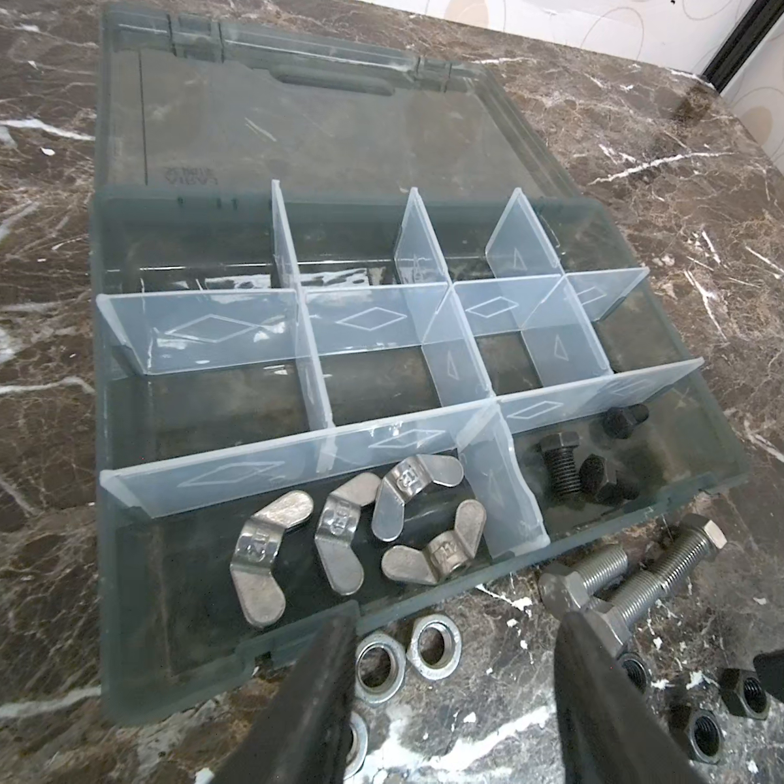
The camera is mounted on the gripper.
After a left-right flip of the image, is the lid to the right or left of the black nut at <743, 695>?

right

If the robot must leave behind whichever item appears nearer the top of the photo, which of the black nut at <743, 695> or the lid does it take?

the black nut

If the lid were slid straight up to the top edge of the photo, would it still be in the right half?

no

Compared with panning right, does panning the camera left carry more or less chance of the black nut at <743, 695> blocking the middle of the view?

less

